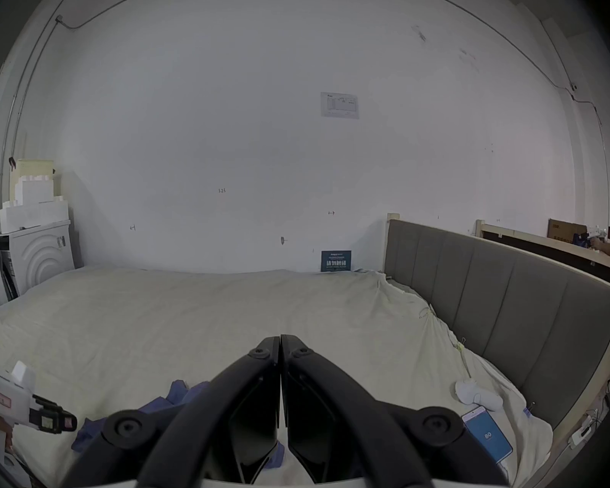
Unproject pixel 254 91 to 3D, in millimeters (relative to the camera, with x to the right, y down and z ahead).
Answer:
(-274, -885, 1028)

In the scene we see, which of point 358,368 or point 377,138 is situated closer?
point 358,368

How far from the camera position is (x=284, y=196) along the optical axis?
1.168 m

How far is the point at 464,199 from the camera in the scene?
1.278 metres

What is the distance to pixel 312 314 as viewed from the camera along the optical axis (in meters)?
0.732

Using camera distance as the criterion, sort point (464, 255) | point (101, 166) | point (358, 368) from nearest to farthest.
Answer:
point (358, 368) < point (464, 255) < point (101, 166)

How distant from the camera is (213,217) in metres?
1.148

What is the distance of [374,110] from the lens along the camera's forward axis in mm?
1114

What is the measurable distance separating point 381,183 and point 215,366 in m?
1.205

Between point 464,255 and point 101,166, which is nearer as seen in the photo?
point 464,255

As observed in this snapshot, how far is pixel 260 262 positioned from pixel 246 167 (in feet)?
1.787

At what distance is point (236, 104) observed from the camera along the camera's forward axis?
40.70 inches

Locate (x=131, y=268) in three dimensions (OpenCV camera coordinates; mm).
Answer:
(-1166, 167, 1143)

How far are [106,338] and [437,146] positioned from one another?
1926mm

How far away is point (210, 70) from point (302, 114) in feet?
2.183

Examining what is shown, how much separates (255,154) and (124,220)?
3.199ft

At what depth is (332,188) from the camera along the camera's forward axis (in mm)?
1184

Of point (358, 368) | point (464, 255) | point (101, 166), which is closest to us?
point (358, 368)

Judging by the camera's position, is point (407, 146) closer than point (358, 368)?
No

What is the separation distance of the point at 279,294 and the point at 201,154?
2.908 ft

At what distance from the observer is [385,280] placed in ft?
3.137

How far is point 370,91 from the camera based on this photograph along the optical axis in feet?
3.567

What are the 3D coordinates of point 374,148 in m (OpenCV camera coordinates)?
(0.415, -0.554, 1.161)
